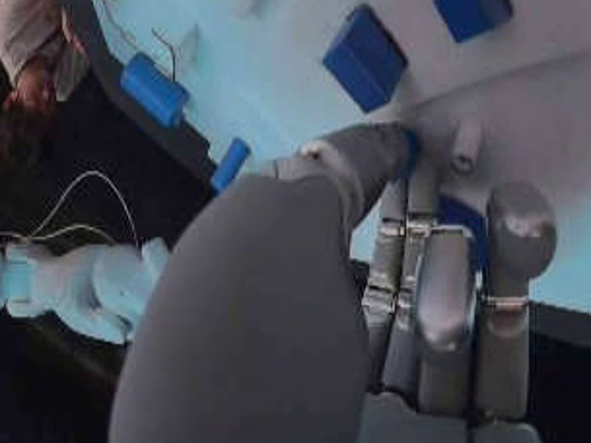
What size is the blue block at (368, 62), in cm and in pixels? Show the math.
Real span ≈ 2.0 cm
Opposite edges: (341, 29), (393, 92)
Apparent span = √((393 - 341)² + (92 - 29)²) = 82 px
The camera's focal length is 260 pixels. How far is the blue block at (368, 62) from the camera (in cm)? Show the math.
Distance from the camera = focal length × real span / apparent span = 260 × 2.0 / 82 = 6.3 cm
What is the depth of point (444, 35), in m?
0.061
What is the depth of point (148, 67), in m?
0.179
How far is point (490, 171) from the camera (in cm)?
9.5
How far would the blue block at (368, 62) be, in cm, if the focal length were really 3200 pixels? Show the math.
Distance from the camera = focal length × real span / apparent span = 3200 × 2.0 / 82 = 78.0 cm
